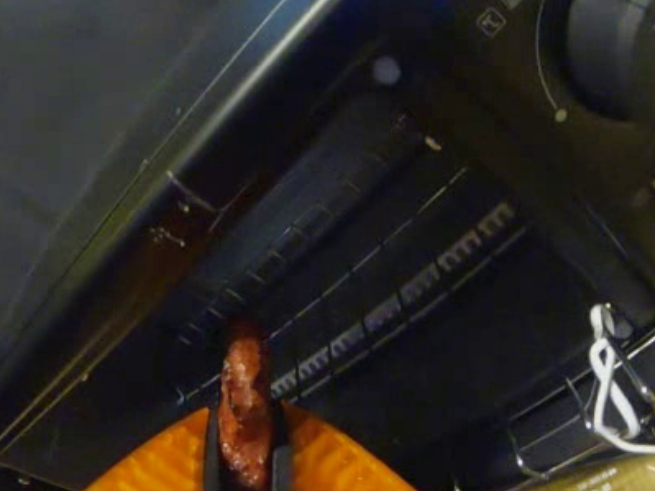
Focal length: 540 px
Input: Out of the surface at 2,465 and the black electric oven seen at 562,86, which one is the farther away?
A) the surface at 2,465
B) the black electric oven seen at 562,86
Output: A)
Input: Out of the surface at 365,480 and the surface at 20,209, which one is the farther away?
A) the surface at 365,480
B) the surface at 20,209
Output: B)
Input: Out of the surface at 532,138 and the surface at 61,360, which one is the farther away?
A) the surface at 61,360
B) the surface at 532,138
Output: A)
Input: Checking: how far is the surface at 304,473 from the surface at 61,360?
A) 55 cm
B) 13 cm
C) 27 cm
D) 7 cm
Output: D)
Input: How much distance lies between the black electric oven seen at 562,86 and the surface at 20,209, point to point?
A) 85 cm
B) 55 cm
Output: B)
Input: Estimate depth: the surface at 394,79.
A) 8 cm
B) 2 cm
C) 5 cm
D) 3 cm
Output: A)
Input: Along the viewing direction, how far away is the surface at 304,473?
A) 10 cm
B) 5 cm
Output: A)
